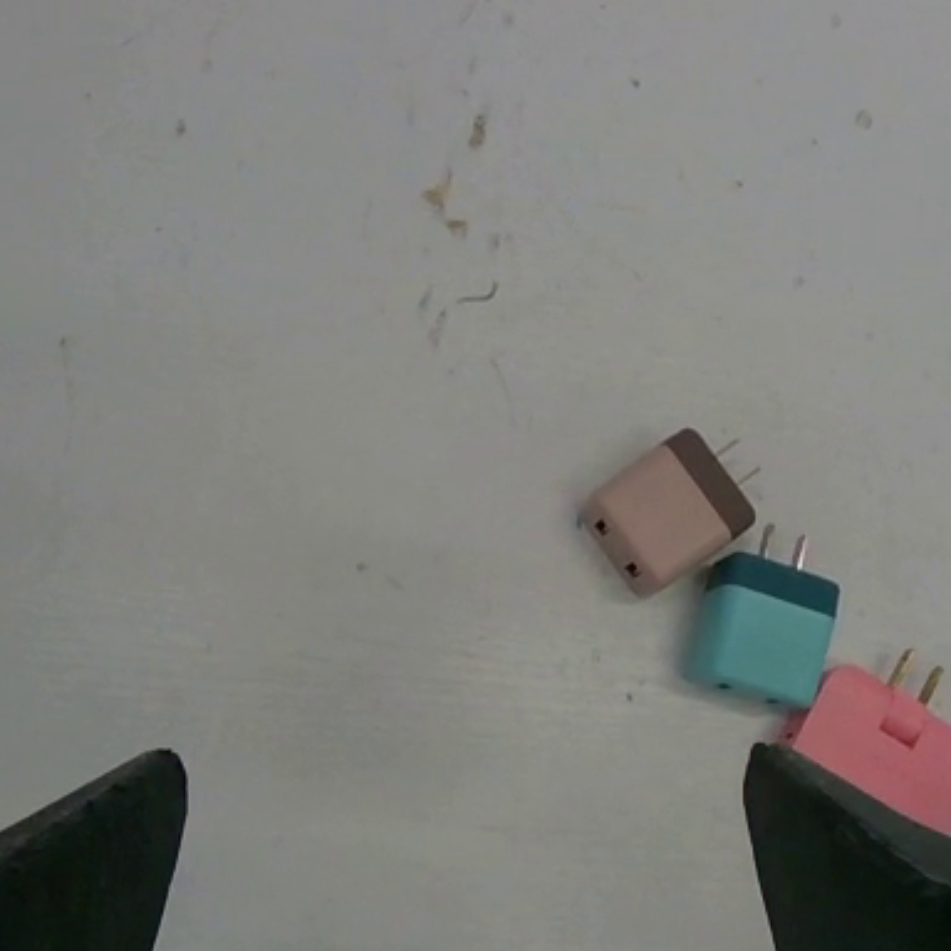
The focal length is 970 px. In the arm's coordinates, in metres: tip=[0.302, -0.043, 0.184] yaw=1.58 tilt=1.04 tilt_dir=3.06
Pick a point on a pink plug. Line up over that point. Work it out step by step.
Pink plug: at (870, 731)
Spot straight below the gripper: (405, 777)
Error right in the image ≈ 0.156 m
Error up in the image ≈ 0.016 m
Image right, in the arm's axes = (cos(yaw), sin(yaw)) = (cos(1.58), sin(1.58)) = (-0.009, 1.000)
Image up, in the arm's axes = (-sin(yaw), cos(yaw)) = (-1.000, -0.009)
Move = error right * image right + error up * image up = 0.156 * (-0.009, 1.000) + 0.016 * (-1.000, -0.009) = (-0.017, 0.156) m
New position = tip + move = (0.302, -0.043) + (-0.017, 0.156) = (0.285, 0.113) m
Distance to move = sqrt((-0.017)^2 + 0.156^2) = 0.157 m
Lined up to begin with (within 0.02 m)? 0.157 >= 0.02, so no
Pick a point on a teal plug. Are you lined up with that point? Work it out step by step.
Teal plug: at (766, 617)
Spot straight below the gripper: (405, 777)
Error right in the image ≈ 0.116 m
Error up in the image ≈ 0.052 m
Image right, in the arm's axes = (cos(yaw), sin(yaw)) = (cos(1.58), sin(1.58)) = (-0.009, 1.000)
Image up, in the arm's axes = (-sin(yaw), cos(yaw)) = (-1.000, -0.009)
Move = error right * image right + error up * image up = 0.116 * (-0.009, 1.000) + 0.052 * (-1.000, -0.009) = (-0.053, 0.116) m
New position = tip + move = (0.302, -0.043) + (-0.053, 0.116) = (0.249, 0.073) m
Distance to move = sqrt((-0.053)^2 + 0.116^2) = 0.128 m
Lined up (within 0.02 m)? 0.128 >= 0.02, so no
